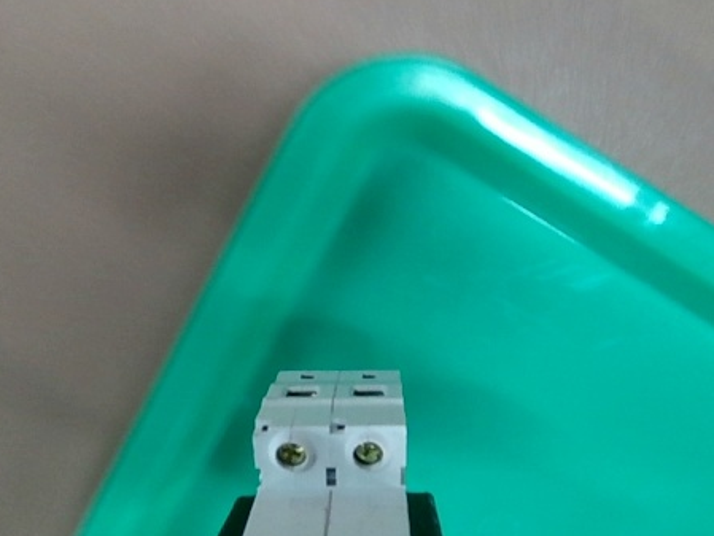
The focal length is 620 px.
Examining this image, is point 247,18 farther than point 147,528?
No

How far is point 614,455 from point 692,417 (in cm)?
3.1

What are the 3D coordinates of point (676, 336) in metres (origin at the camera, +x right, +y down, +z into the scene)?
(0.112, 0.024, 0.211)

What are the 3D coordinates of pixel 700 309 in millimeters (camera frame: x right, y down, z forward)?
(117, 14, 205)

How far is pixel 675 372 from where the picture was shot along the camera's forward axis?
214 millimetres

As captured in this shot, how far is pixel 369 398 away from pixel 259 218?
0.07 m

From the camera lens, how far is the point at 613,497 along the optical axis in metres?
0.23

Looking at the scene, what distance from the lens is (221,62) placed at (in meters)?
0.20

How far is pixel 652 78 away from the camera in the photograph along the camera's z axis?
0.639ft

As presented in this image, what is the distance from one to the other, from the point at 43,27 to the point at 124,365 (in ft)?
0.38

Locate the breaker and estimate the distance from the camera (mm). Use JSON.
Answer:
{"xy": [329, 517], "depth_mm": 132}

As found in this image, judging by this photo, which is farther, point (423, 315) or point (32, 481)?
point (32, 481)

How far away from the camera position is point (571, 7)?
0.19 metres

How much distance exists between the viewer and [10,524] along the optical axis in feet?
0.81

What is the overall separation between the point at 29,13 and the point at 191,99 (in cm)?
5.7

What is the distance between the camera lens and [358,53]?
0.20m

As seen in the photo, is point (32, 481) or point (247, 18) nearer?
point (247, 18)

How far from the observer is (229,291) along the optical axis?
191 millimetres
